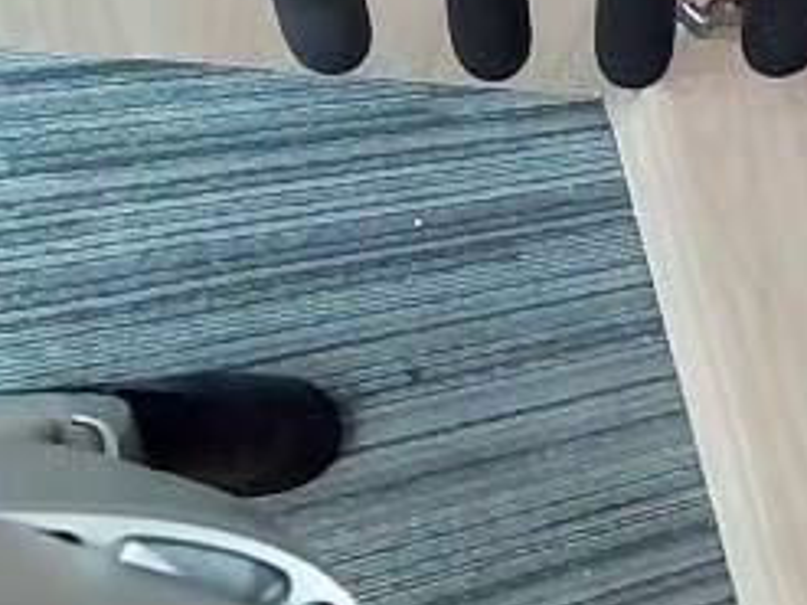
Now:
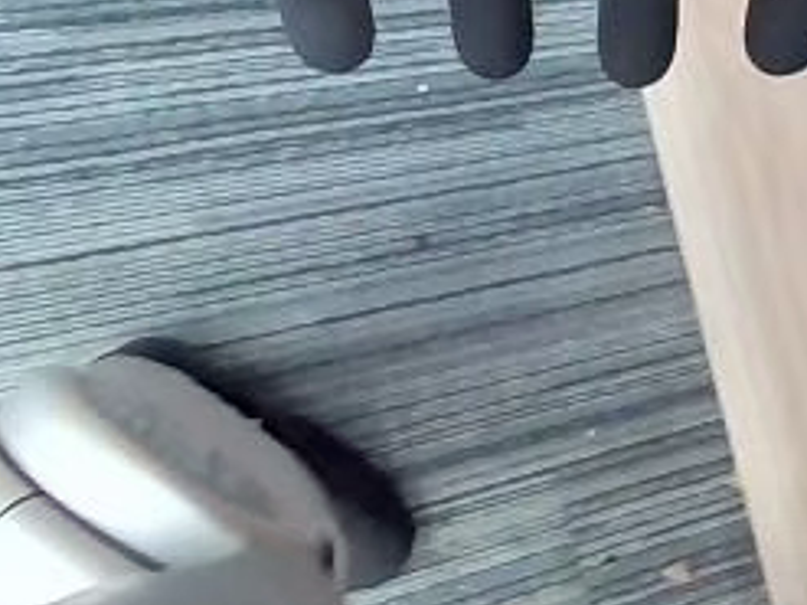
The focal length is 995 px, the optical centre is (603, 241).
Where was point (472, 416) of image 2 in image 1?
[461, 559]
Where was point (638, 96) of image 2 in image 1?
[632, 227]
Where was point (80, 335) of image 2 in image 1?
hidden
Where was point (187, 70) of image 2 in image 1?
[188, 210]
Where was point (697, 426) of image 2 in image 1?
[698, 565]
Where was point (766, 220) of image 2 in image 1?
[760, 352]
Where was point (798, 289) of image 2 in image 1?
[795, 422]
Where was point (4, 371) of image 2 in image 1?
out of view
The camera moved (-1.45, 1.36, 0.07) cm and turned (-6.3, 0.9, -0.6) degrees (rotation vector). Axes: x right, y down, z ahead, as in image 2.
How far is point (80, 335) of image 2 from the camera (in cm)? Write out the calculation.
In image 1: hidden, so can't triangulate
Depth by eye ~ 53.2 cm
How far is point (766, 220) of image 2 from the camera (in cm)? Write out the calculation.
In image 1: (760, 352)
Lens distortion: small
With the camera's turn undone = (760, 352) rotated by (6.3, -0.9, 0.6) degrees = (742, 244)
Disparity in x = 742 - 766 = -24 px
Pixels from centre = 742 - 603 = 139 px
Depth = (focal length * move right - pixels from centre * move ahead) / disparity = (995 * (-1.45) - 139 * 0.07) / (-24) = (-1442.75 - 9.73) / (-24) = -1452.48 / (-24) = 60.5 cm
